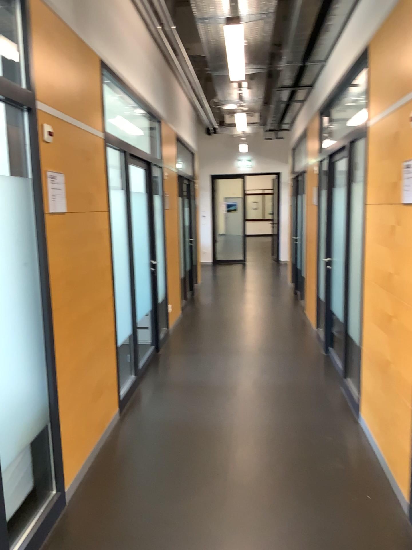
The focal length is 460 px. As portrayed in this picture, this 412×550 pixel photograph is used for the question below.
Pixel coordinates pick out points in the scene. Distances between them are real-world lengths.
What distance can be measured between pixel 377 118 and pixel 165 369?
116 inches

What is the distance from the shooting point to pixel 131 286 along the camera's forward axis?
3990 mm

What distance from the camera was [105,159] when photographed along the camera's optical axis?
10.6 ft

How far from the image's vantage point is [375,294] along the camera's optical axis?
285 cm

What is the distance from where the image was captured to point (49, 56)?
2340 mm

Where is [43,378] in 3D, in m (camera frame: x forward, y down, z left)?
(2.29, 0.55, 0.81)

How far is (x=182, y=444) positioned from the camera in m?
3.05

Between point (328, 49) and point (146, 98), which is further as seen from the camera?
point (146, 98)

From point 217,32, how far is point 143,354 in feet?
10.5

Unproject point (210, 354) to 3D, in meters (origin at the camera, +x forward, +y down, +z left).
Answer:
(4.88, 0.91, -0.06)

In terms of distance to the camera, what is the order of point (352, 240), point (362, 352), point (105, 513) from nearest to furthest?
1. point (105, 513)
2. point (362, 352)
3. point (352, 240)

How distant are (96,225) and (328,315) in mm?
2903

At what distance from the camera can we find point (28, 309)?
2.13 metres

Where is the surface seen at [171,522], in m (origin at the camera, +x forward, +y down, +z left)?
(2.32, 1.28, 0.17)

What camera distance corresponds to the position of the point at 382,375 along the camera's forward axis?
272 centimetres

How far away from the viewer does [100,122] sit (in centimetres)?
312

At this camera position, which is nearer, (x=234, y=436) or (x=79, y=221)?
(x=79, y=221)

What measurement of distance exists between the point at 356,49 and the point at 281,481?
320 cm

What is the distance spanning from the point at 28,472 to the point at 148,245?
9.07ft

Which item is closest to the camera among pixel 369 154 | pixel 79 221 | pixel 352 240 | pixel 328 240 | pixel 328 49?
pixel 79 221

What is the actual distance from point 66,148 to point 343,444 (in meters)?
2.51

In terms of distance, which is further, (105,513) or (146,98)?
(146,98)

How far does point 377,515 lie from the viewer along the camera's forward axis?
7.66 feet
